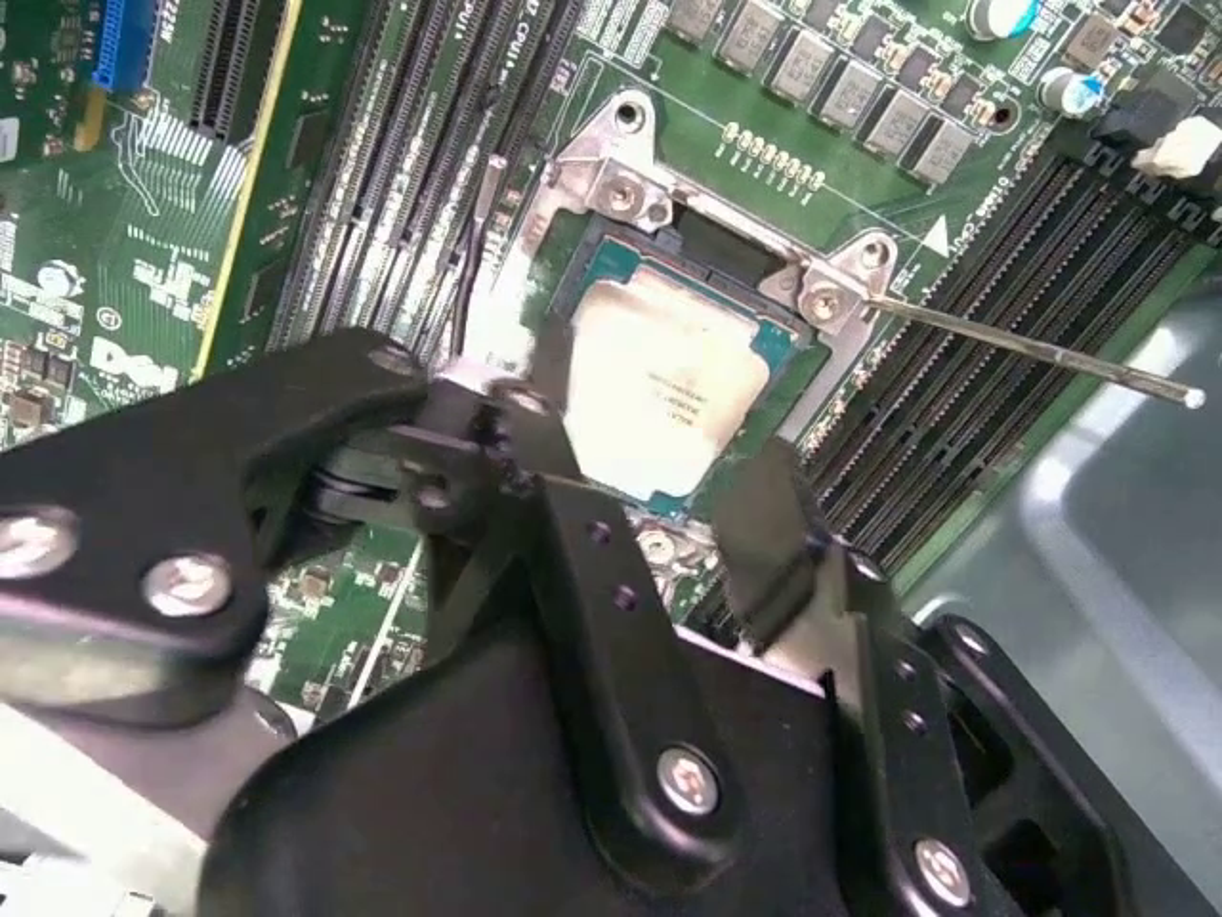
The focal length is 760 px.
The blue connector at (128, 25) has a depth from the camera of 13.0cm.
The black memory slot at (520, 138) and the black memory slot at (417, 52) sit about 2.3cm from each other.
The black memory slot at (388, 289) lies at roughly 15.8cm from the camera.
